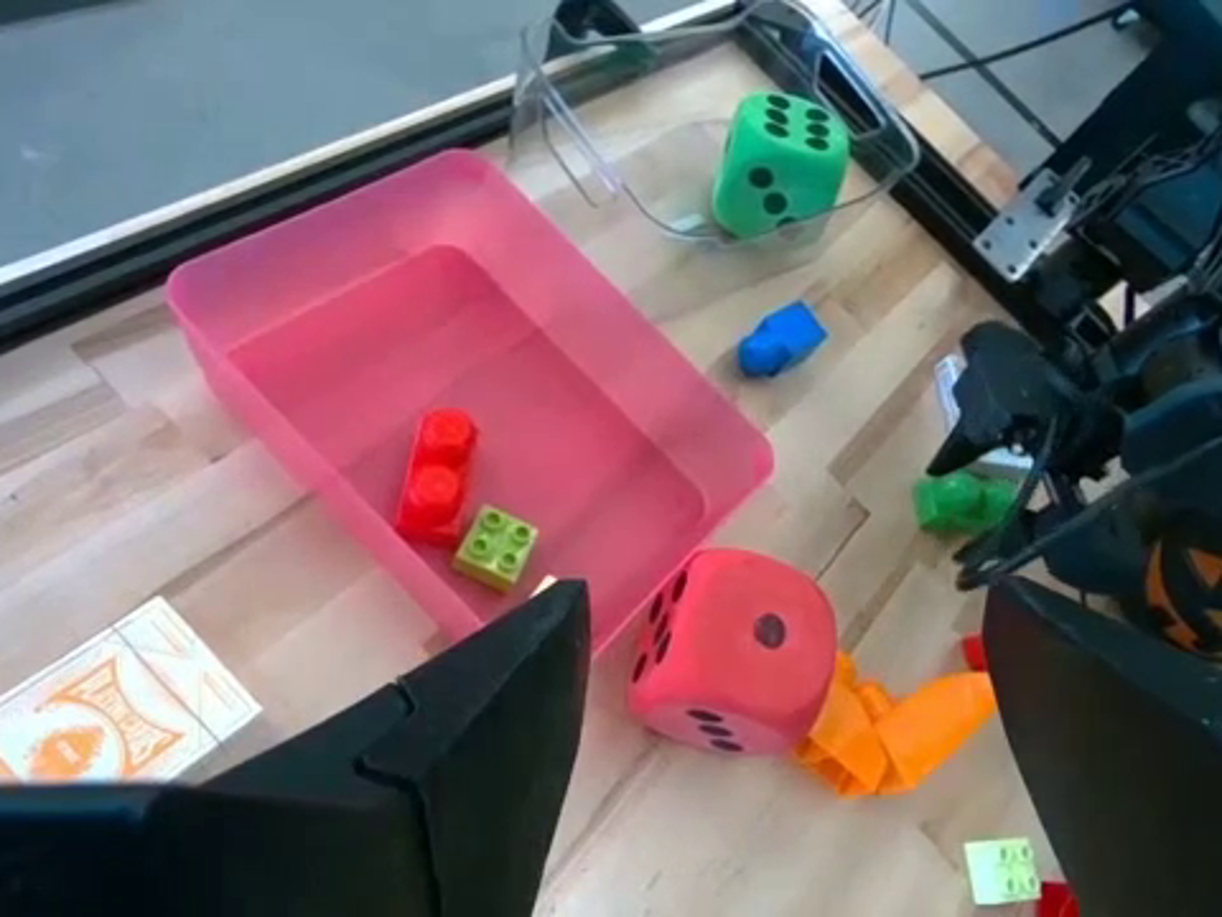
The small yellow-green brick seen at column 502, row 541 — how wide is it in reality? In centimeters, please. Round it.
3 centimeters, roughly.
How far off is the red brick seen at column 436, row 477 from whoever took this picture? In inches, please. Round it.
It's roughly 16 inches from the lens.
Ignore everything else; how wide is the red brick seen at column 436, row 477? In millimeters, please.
Roughly 32 millimeters.
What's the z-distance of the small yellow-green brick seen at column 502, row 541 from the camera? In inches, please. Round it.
About 16 inches.
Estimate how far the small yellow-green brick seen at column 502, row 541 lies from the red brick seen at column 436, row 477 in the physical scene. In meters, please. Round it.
roughly 0.05 meters
